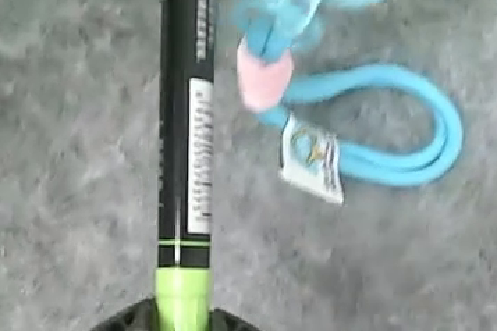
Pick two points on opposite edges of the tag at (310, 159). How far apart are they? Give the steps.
Physical size ≈ 2.3 cm
Edge pixels: (281, 159), (338, 159)
Size in pixels = 338 − 281 = 57 px
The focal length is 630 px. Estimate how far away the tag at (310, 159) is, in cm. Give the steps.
Depth = focal length × physical size ÷ size in pixels = 630 × 2.3 ÷ 57 = 25.4 cm
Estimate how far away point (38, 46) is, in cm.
23.1
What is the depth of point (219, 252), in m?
0.239
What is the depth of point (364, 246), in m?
0.246
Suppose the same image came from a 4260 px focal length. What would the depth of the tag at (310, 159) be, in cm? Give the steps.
Depth = focal length × physical size ÷ size in pixels = 4260 × 2.3 ÷ 57 = 171.9 cm
